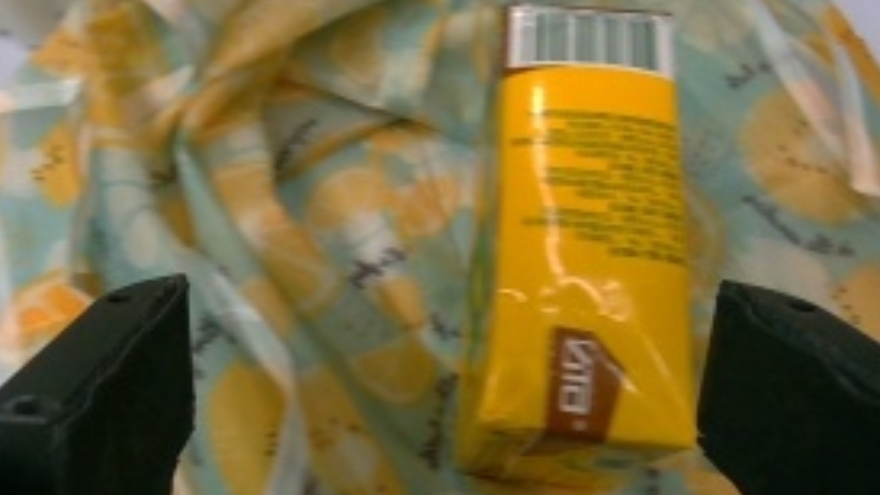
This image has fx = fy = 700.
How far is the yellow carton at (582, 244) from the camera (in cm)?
14.6
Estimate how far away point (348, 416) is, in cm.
16.2
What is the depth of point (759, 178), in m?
0.204
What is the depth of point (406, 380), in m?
0.186
